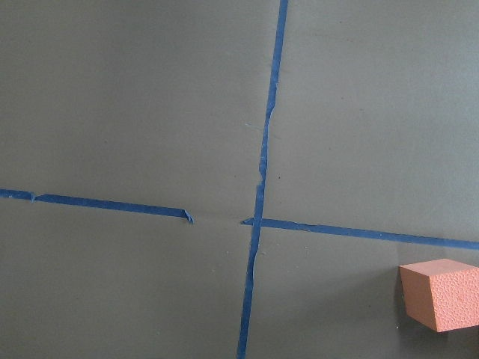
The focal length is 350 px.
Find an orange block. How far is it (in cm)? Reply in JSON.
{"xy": [441, 287], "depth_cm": 36.7}
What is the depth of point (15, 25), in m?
0.418
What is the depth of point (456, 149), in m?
0.440
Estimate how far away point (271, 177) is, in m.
0.425
